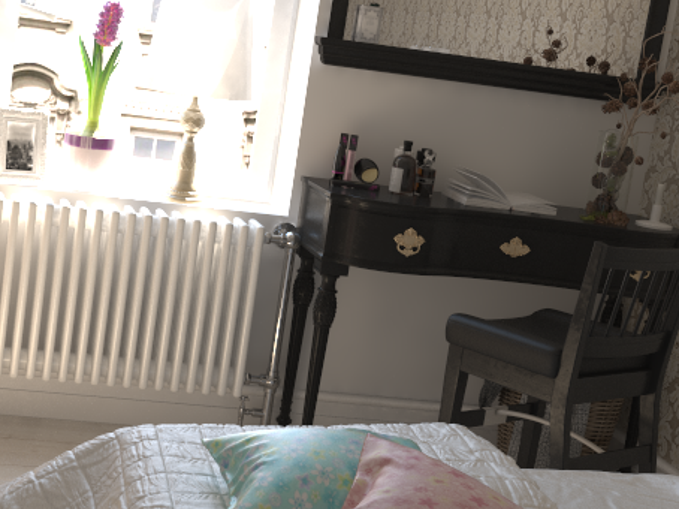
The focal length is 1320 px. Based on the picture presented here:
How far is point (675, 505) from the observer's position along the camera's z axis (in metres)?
2.53

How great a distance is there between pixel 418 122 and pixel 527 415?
1005 mm

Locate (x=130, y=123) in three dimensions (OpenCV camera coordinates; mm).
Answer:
(-654, -412, 4100)

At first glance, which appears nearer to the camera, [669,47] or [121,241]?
[121,241]

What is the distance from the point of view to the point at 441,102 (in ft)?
13.4

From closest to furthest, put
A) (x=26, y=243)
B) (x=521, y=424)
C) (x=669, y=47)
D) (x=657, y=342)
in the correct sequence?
(x=657, y=342) → (x=26, y=243) → (x=521, y=424) → (x=669, y=47)

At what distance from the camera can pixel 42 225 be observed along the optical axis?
3.71 m

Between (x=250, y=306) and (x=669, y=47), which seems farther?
(x=669, y=47)

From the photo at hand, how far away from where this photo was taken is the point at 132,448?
2.29 metres

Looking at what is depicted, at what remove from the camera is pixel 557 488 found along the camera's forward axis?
2.50 meters

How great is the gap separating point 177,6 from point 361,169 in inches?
28.6

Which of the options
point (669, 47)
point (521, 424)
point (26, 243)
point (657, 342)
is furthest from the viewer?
point (669, 47)

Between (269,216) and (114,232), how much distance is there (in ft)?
1.70

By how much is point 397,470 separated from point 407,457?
0.04 meters

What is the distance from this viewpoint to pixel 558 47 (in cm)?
415

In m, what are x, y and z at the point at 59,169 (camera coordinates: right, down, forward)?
(-0.88, -0.26, 4.06)

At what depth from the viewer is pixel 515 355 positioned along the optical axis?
3314 mm

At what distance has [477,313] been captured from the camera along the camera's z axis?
425 cm

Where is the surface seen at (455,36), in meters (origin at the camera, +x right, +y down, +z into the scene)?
(0.35, -0.66, 4.05)

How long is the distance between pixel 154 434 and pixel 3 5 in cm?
204

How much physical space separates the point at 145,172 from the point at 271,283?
1.76 ft

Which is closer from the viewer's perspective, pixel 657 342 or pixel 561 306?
pixel 657 342

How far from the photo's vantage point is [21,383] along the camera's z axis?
3.90 metres
